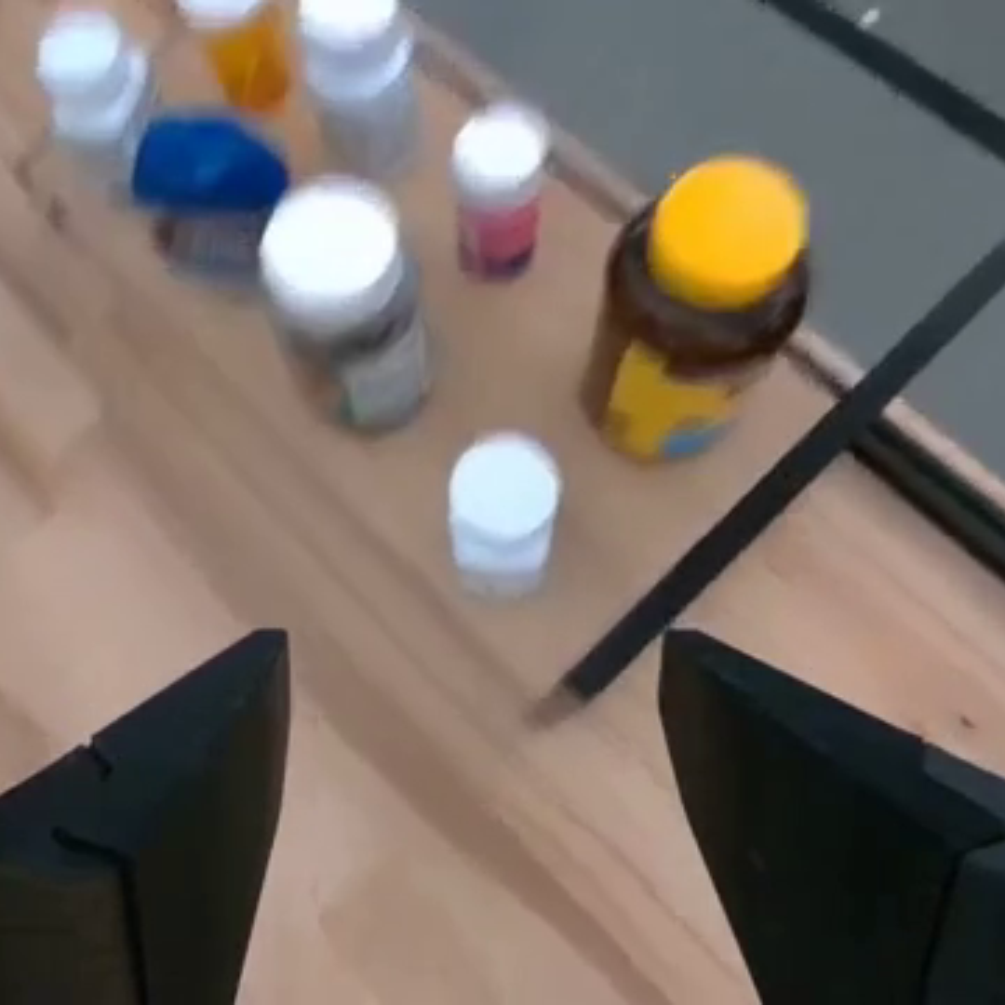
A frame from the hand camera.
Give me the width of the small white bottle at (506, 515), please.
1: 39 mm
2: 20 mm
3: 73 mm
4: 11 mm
1: 39 mm
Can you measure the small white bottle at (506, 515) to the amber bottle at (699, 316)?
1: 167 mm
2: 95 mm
2: 95 mm
